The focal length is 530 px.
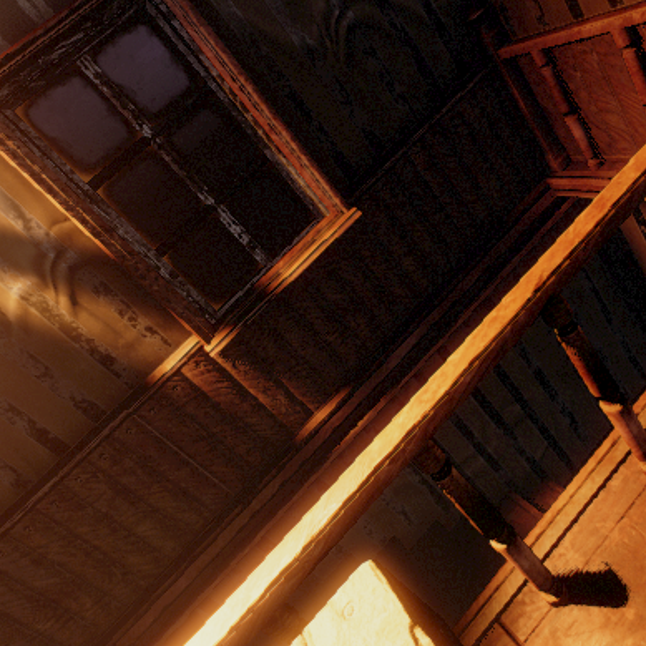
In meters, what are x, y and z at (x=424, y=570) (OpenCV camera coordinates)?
(0.65, 1.54, 3.51)

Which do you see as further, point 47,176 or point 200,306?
point 200,306

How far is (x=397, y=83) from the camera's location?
280 centimetres

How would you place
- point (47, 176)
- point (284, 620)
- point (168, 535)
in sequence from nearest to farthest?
point (284, 620) → point (47, 176) → point (168, 535)

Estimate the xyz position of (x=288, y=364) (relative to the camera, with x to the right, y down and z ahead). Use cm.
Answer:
(-18, 21, 297)

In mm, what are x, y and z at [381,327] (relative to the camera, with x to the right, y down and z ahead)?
(348, 14, 3131)

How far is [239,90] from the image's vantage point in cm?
245

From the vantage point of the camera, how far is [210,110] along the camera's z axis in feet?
10.0

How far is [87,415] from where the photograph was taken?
2.69 m

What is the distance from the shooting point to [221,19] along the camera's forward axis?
94.3 inches

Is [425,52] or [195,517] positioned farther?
[195,517]

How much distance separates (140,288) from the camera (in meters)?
2.61

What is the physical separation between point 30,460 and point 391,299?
199 centimetres

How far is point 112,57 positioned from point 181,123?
1.71 ft

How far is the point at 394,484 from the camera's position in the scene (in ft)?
11.6

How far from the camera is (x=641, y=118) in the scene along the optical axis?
8.50 feet

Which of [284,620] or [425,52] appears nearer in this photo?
[284,620]

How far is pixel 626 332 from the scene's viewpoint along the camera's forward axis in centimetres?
401

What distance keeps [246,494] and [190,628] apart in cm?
79

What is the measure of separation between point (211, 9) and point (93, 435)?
2.11m

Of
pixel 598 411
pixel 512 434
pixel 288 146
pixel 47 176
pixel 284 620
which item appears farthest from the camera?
pixel 598 411

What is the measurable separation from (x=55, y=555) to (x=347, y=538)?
164cm

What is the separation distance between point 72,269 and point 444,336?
81.6 inches
